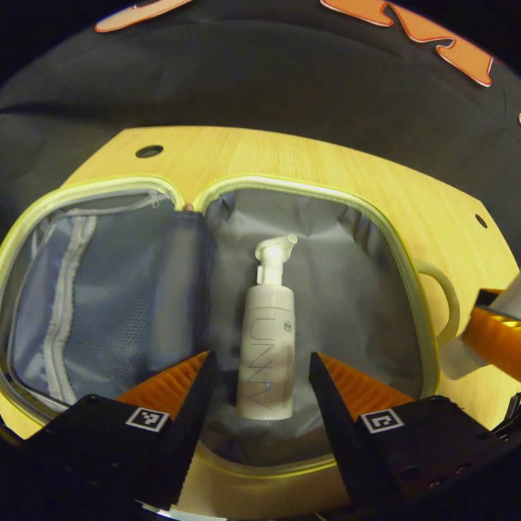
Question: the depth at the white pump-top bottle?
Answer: 195mm.

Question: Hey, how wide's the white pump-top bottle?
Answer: 46mm.

